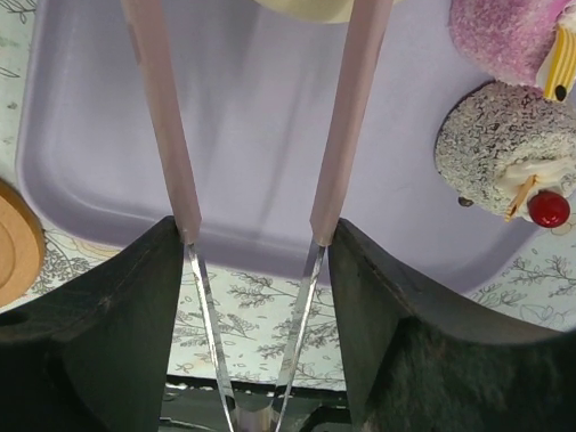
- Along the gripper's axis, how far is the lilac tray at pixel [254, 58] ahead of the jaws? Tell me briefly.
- 0.057 m in the pointing direction.
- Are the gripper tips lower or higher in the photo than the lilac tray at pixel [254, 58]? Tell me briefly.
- The gripper tips are lower in the photo.
